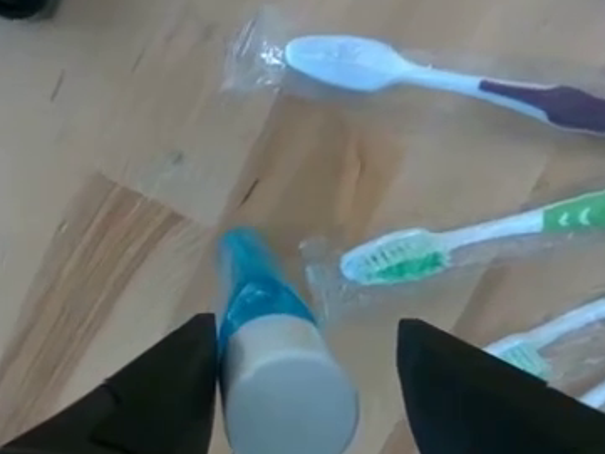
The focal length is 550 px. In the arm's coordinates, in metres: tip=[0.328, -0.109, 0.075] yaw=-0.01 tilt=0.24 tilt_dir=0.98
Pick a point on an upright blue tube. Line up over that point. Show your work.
Upright blue tube: at (272, 369)
Spot straight below the gripper: (309, 340)
Gap right in the picture ≈ -0.011 m
Gap up in the picture ≈ 0.002 m
Picture right, in the arm's axes = (cos(yaw), sin(yaw)) = (cos(-0.01), sin(-0.01)) = (1.000, -0.010)
Picture up, in the arm's axes = (-sin(yaw), cos(yaw)) = (0.010, 1.000)
Move = gap right * picture right + gap up * picture up = -0.011 * (1.000, -0.010) + 0.002 * (0.010, 1.000) = (-0.011, 0.002) m
Target = tip + move = (0.328, -0.109) + (-0.011, 0.002) = (0.317, -0.107) m
Distance to move = sqrt((-0.011)^2 + 0.002^2) = 0.011 m
Lined up already (within 0.02 m)? 0.011 < 0.02, so yes
